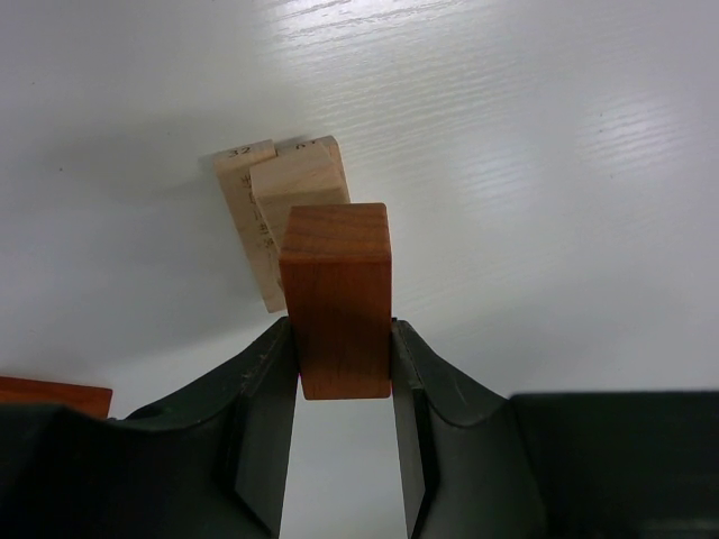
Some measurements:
Input: Reading the picture as a north-up map, is the tower at 275,213 further north than the reddish-orange wood block at 336,298?
Output: yes
Input: Picture a shutter sliding down over the image from the top. Which gets covered first: the tower at 275,213 or the reddish-orange wood block at 336,298?
Output: the tower
